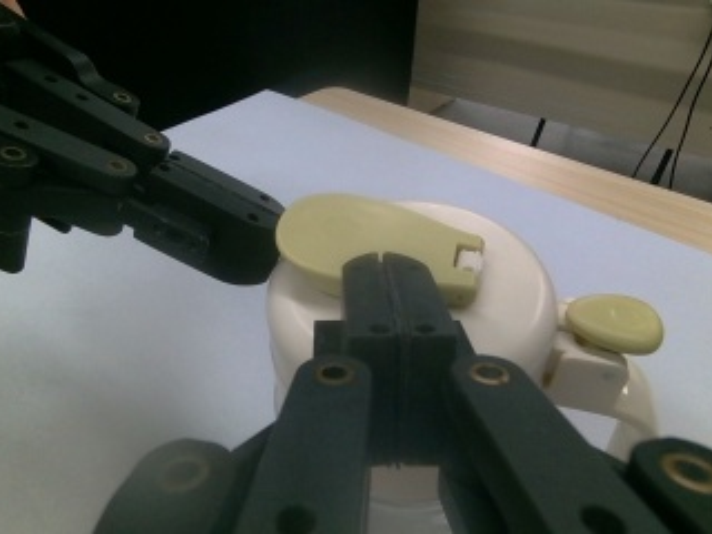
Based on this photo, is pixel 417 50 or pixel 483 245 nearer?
pixel 483 245

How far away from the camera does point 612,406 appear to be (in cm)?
12.5

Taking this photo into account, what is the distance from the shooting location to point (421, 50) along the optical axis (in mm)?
1657

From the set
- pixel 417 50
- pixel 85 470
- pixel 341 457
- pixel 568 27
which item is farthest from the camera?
pixel 417 50

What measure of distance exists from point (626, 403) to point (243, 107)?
489mm

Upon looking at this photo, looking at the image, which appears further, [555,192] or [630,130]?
[630,130]

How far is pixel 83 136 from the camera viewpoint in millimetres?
136

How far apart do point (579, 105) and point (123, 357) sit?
145.6 centimetres

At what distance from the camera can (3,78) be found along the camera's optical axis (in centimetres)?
13.0

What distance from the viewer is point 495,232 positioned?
0.435ft

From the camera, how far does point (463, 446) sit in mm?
65

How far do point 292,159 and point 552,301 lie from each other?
0.339 m

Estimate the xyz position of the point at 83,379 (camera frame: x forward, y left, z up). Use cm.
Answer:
(24.7, 14.3, -5.9)

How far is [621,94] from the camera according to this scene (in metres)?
1.301

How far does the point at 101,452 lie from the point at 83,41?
66.2 cm

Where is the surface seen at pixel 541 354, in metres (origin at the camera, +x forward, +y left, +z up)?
(0.116, -0.044, -0.021)

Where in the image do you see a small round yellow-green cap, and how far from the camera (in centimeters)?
(612, 323), 11.8 centimeters

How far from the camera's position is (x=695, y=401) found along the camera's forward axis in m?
0.228
